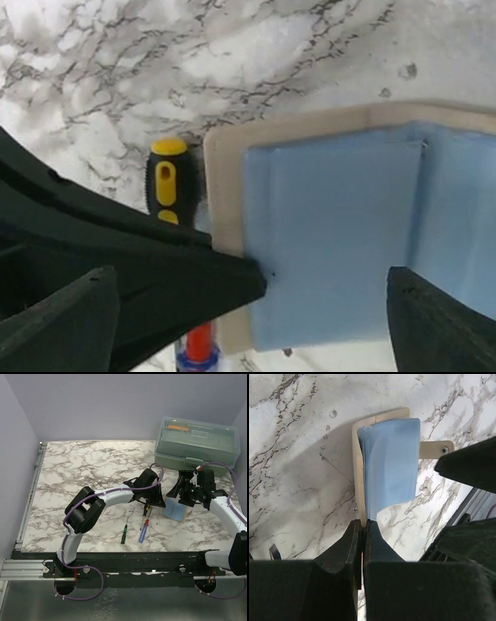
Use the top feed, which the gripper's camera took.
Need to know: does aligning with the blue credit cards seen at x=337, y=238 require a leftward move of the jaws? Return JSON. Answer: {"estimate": false}
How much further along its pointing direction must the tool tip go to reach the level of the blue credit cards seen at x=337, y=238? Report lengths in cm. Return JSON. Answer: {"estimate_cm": 3.8}
